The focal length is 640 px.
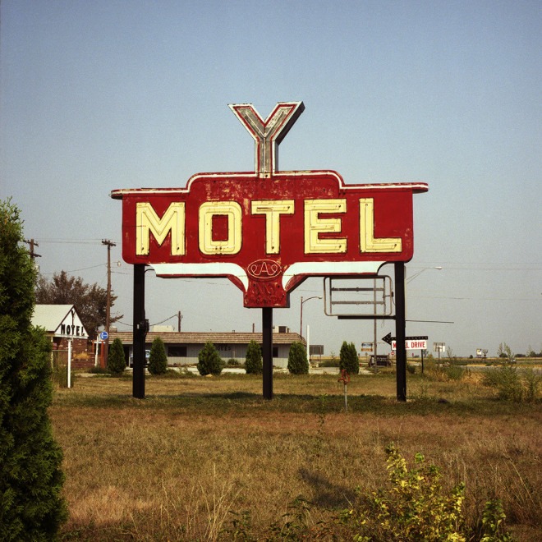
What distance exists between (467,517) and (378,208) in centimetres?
1523

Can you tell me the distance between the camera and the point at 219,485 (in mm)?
8648

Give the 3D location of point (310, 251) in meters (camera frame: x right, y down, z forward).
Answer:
(1.30, -0.64, 21.17)

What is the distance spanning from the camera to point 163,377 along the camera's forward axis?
43.6 m

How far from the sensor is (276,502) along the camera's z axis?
7.84 metres

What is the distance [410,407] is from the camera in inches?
768

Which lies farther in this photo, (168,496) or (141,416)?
(141,416)

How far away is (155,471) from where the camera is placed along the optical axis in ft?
32.2

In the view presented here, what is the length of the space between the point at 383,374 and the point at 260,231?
30.2 metres

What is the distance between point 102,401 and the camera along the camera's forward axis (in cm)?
2089

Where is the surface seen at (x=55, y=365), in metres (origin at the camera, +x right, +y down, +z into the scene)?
(-11.30, 4.93, 33.41)

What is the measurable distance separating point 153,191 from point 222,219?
8.63 feet

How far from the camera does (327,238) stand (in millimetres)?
21219

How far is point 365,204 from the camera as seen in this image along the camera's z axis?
2109cm

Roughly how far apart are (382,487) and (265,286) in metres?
13.1

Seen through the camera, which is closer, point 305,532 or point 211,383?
point 305,532

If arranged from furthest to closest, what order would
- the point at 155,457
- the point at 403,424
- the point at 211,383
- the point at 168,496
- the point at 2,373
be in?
the point at 211,383 → the point at 403,424 → the point at 155,457 → the point at 168,496 → the point at 2,373

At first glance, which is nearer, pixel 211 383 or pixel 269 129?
pixel 269 129

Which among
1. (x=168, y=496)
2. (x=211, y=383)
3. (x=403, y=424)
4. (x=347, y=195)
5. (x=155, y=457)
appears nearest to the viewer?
(x=168, y=496)

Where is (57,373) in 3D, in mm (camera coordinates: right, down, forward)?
(-10137, 4864, 30312)

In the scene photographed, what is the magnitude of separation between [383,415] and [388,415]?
23cm

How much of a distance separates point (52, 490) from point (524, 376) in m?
25.5

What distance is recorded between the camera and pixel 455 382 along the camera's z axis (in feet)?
117
